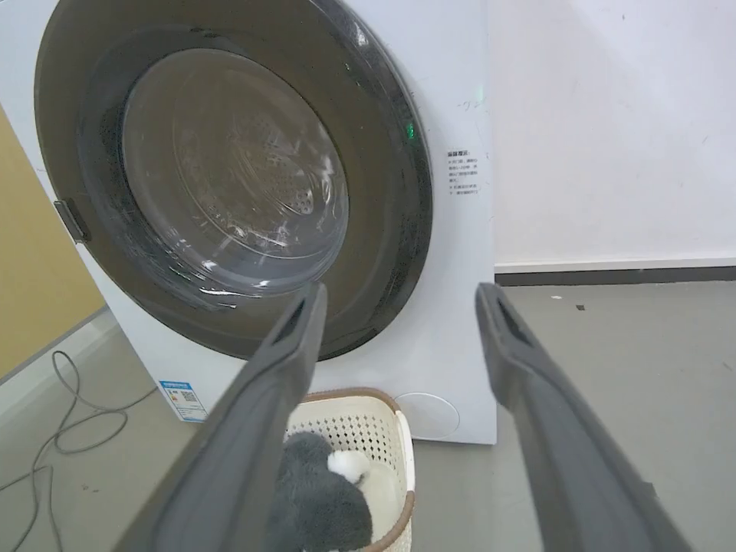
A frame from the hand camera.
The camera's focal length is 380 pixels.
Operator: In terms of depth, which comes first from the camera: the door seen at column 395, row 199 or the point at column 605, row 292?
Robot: the door seen at column 395, row 199
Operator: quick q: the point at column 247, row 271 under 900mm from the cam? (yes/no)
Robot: yes
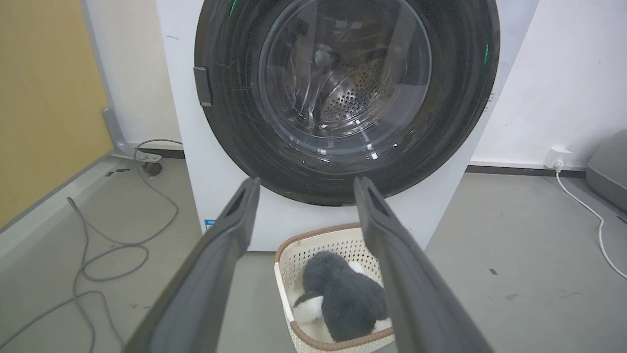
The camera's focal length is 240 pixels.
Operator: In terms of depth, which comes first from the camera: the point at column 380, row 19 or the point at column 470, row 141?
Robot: the point at column 380, row 19
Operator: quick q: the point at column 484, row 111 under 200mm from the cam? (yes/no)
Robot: no
